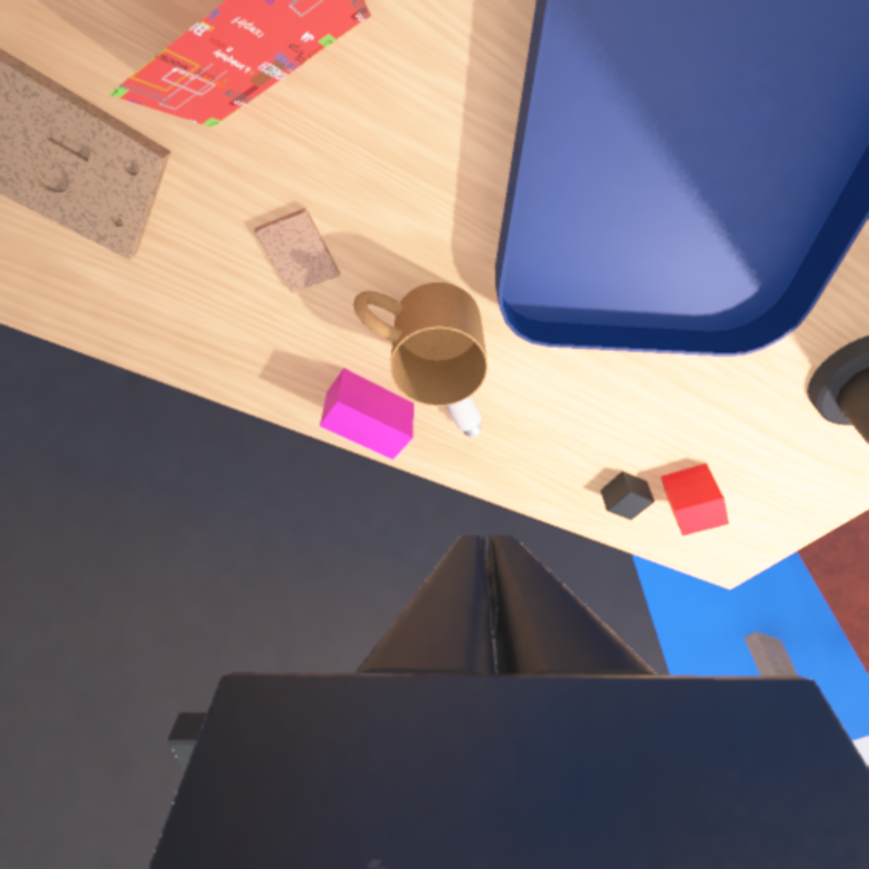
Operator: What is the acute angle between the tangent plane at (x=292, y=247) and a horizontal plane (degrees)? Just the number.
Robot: 0
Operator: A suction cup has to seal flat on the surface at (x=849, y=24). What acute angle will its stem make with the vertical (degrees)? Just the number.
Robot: 0
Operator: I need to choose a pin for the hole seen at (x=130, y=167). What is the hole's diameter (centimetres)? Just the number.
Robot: 1
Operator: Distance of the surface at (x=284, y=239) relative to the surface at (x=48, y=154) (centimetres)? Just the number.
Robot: 15
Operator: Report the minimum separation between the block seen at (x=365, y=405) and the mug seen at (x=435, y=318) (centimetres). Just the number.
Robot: 5
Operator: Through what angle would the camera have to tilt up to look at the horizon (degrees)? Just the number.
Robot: 47
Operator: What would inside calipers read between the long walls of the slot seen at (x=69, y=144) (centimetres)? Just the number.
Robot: 1
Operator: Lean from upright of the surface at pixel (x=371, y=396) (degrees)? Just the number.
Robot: 0
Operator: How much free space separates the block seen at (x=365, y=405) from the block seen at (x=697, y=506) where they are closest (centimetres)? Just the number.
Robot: 27
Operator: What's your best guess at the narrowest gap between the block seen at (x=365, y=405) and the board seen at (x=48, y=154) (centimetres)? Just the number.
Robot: 17
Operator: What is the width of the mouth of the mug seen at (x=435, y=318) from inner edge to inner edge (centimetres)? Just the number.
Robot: 7
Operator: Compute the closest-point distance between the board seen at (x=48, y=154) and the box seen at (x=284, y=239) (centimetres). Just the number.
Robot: 6
